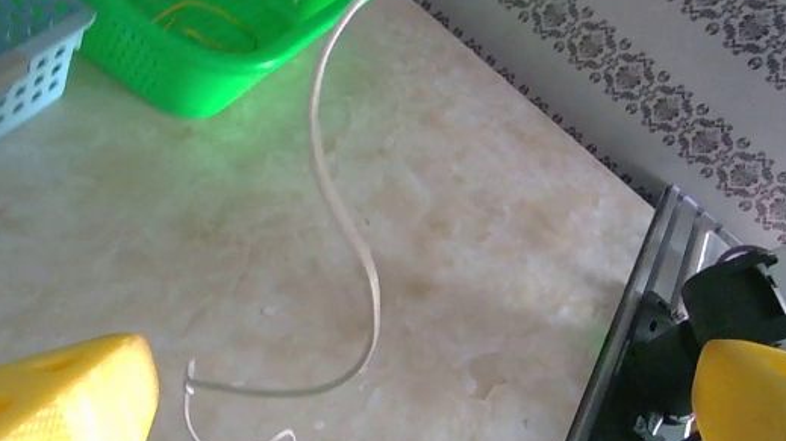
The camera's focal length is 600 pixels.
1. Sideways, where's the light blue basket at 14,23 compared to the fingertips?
Left 0.273 m.
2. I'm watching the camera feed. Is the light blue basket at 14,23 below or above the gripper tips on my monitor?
Above.
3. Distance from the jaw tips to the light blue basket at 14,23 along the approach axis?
0.318 m.
